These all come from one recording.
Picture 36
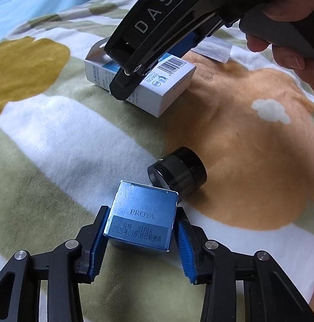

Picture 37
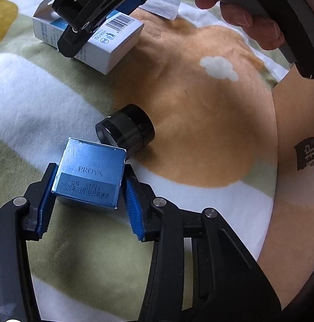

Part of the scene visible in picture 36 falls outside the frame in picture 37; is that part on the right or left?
Left

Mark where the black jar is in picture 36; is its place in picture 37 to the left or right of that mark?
Left

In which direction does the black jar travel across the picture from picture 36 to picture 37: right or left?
Left

